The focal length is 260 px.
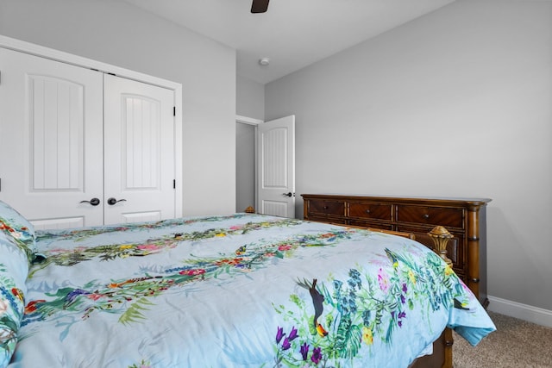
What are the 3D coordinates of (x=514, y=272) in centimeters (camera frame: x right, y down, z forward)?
(199, 74, 219)

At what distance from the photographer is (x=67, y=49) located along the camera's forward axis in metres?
2.22

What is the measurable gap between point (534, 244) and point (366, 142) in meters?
1.74

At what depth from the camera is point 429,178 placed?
8.66 ft

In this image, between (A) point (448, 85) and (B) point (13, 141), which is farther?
(A) point (448, 85)

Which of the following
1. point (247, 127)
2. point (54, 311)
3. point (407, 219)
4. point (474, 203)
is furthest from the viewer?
point (247, 127)

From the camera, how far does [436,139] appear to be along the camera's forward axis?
2.59 metres

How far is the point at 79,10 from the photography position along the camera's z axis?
228 cm

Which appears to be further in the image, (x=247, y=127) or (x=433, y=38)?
(x=247, y=127)

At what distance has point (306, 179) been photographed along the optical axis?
384 cm

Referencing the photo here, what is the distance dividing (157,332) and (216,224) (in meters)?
1.14

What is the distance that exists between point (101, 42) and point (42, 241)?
6.73 feet

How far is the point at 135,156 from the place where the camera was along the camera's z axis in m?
2.61

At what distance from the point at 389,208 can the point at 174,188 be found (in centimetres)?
221

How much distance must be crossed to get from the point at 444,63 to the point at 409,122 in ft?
2.03

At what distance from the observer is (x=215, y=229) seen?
144cm

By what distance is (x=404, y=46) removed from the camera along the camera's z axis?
284 centimetres

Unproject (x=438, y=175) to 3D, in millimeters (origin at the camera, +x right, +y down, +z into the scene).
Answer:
(1600, -85, 2576)

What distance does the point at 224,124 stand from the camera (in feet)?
10.8

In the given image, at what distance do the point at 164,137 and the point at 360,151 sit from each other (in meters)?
2.27

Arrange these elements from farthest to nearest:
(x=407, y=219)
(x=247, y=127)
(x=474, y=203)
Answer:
(x=247, y=127) > (x=407, y=219) > (x=474, y=203)

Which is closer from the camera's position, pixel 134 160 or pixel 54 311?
pixel 54 311

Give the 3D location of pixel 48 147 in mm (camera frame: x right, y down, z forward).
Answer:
(-1860, -297, 2143)
